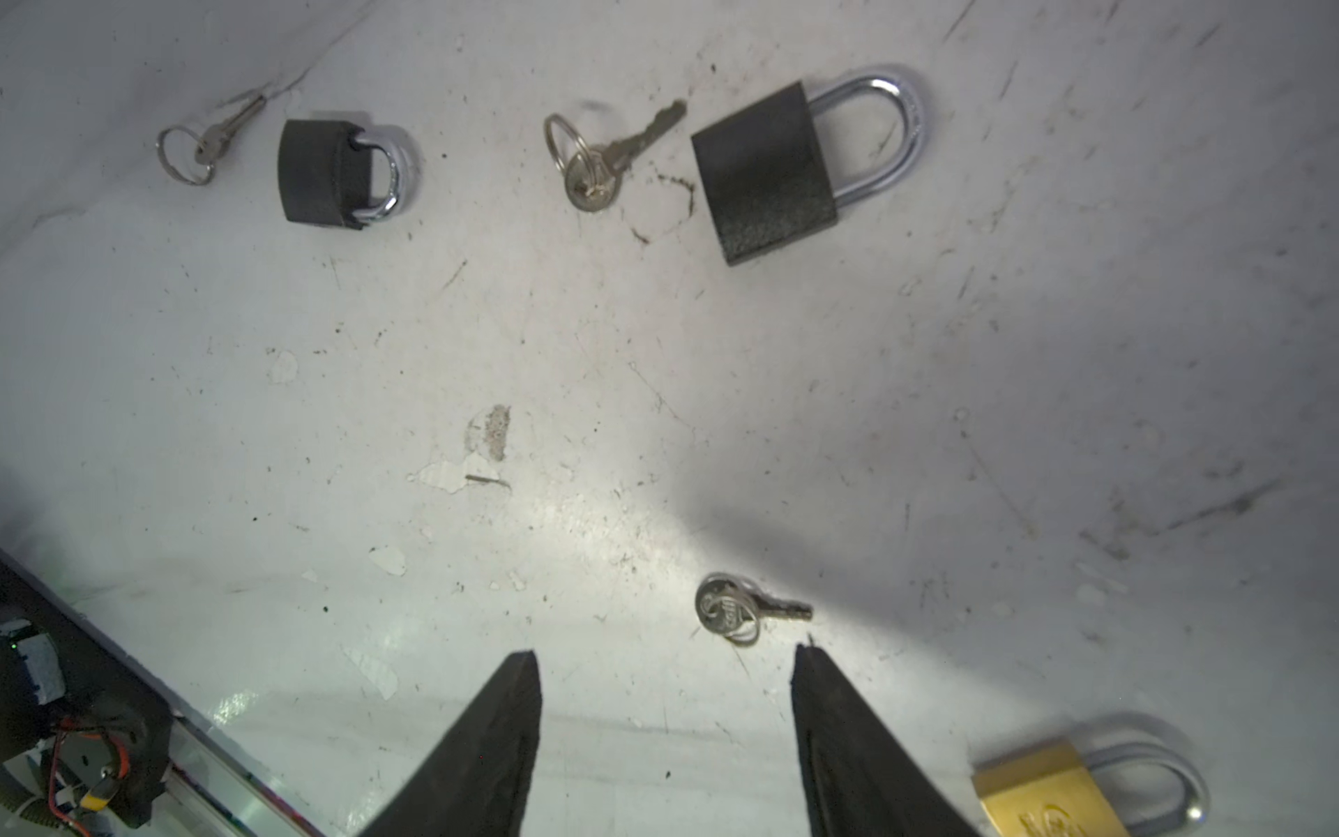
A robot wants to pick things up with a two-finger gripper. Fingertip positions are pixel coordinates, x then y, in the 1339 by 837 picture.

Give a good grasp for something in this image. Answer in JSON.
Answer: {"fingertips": [[576, 234], [598, 92]]}

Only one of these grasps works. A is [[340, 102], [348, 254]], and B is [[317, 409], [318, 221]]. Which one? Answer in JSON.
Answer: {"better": "A", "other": "finger_hits_object"}

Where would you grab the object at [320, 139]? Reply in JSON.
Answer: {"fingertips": [[355, 266], [362, 93]]}

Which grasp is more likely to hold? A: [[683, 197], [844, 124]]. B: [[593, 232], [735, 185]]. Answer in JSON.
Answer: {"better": "A", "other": "finger_hits_object"}

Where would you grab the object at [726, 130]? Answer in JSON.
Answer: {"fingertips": [[727, 303], [803, 56]]}

